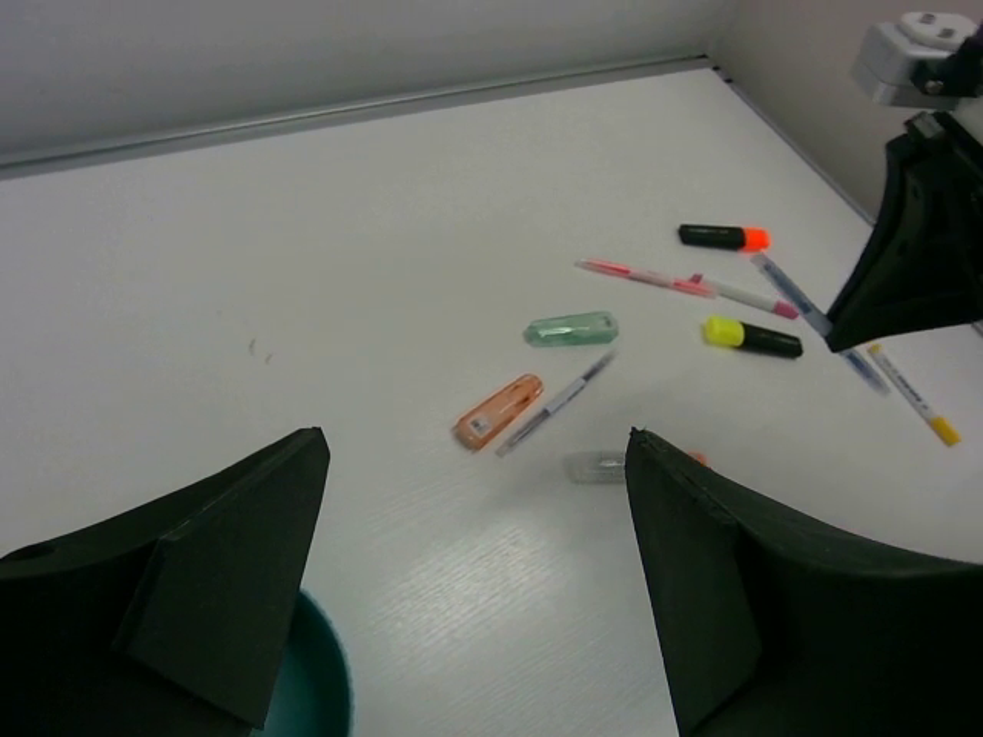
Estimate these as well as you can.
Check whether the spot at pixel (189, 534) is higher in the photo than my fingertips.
No.
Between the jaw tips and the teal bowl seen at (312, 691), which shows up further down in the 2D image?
The teal bowl seen at (312, 691).
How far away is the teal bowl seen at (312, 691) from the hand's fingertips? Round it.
0.23 m.
